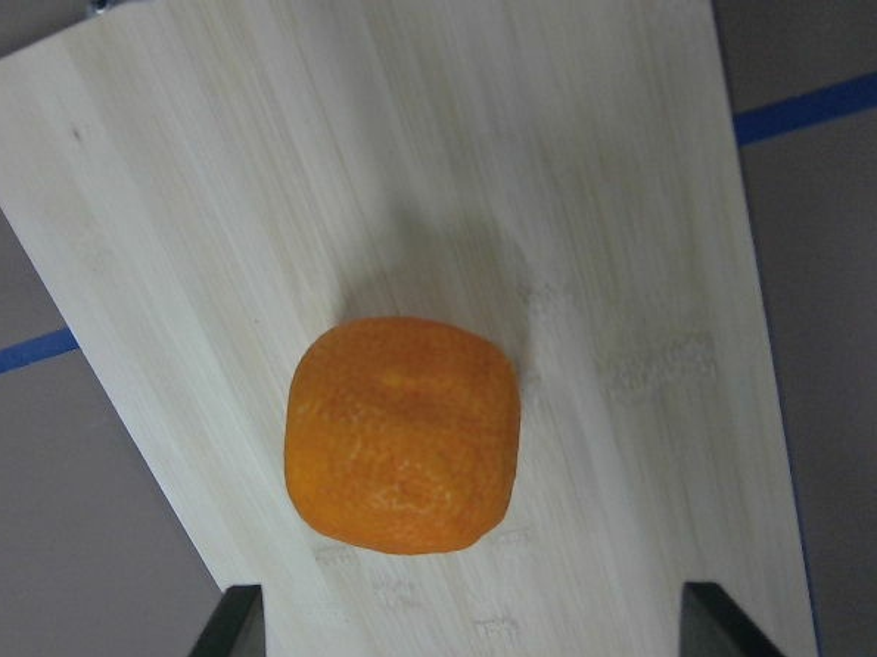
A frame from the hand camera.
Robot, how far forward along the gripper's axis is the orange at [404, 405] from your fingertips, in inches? 1.1 in
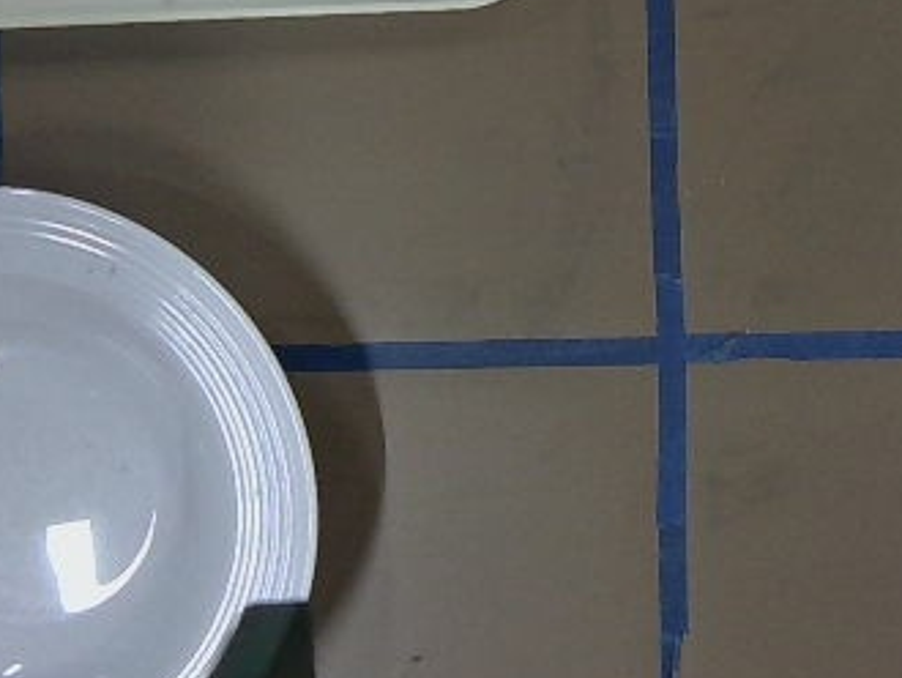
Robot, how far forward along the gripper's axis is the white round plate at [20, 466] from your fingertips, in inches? 11.2 in
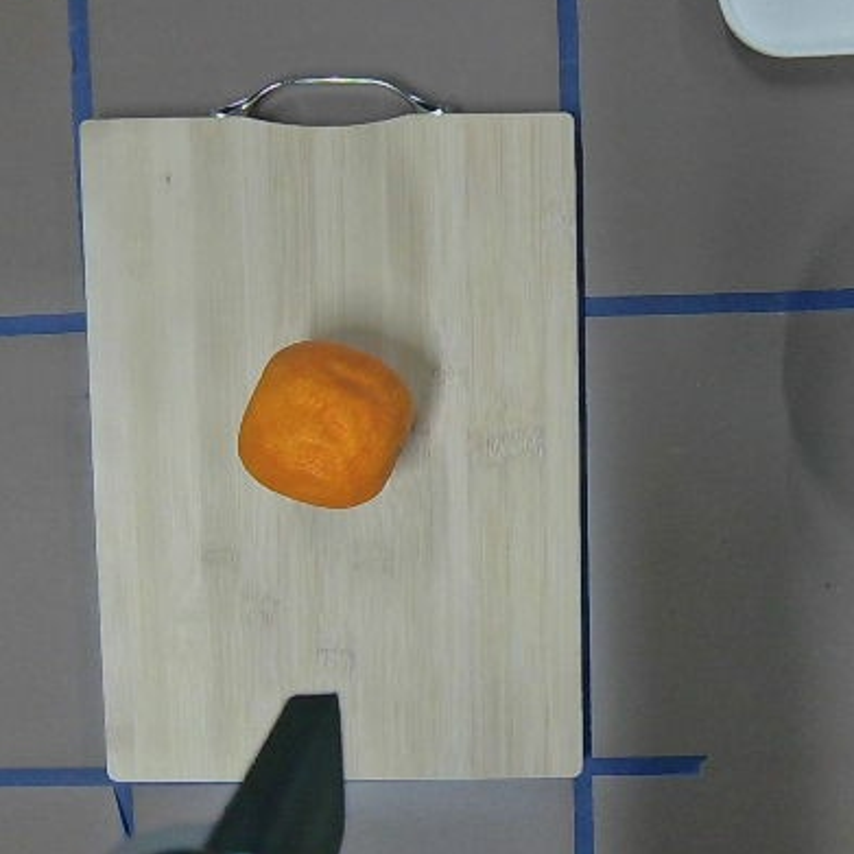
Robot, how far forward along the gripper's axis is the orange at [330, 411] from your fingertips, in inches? 10.8 in
